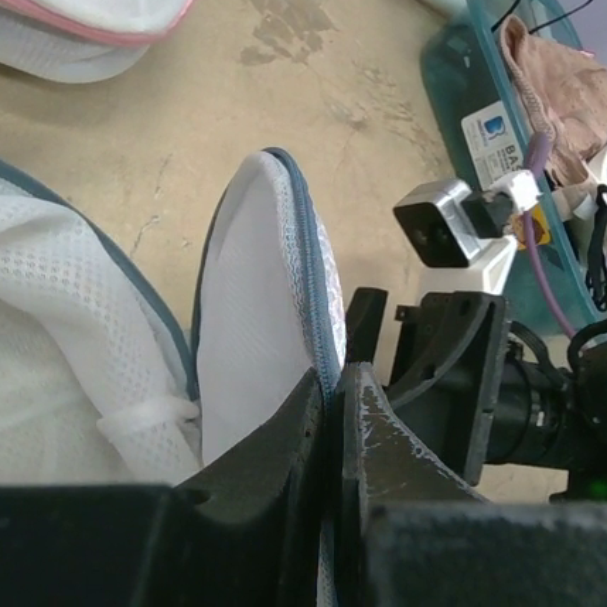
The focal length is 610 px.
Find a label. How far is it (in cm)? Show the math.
Pixel: (495, 154)
Opposite edges: (470, 152), (516, 137)
Apparent span = √((516 − 470)² + (152 − 137)²) = 48 px
True span ≈ 4.3 cm
Depth = focal length × true span ÷ apparent span = 610 × 4.3 ÷ 48 = 54.6 cm
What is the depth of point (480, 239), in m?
0.307
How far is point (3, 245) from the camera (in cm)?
20.1
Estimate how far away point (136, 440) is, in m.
0.233
